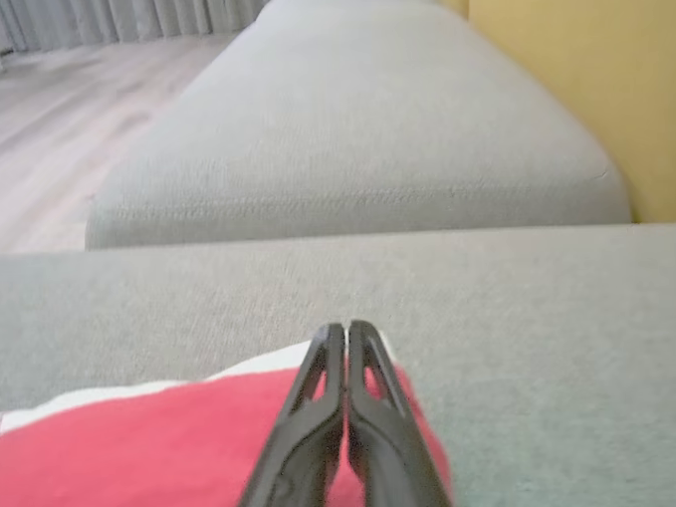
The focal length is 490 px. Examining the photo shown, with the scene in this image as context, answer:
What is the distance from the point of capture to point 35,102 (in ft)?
7.285

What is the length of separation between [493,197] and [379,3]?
3.401ft

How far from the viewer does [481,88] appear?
61.4 centimetres

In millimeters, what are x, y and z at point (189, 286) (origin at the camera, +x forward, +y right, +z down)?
(278, -84, 19)

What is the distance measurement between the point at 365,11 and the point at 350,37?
0.299 metres

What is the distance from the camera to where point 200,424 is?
0.136 m

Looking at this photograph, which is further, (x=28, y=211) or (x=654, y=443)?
(x=28, y=211)

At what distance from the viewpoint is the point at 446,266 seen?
0.281m

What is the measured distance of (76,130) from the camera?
1.803 meters

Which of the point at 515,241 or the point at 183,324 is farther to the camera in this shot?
the point at 515,241

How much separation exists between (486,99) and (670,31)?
18.4cm

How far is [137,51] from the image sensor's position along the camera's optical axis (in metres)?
3.002

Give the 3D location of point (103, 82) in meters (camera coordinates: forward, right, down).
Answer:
(2.415, -1.119, -0.811)

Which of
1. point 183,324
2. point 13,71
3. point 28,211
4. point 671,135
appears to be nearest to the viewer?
point 183,324

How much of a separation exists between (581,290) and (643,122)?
33.4cm

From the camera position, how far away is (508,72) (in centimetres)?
68.9

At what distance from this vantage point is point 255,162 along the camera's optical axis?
494mm

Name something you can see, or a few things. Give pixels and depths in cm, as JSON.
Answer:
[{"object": "red garment", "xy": [119, 498], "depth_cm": 11.8}]
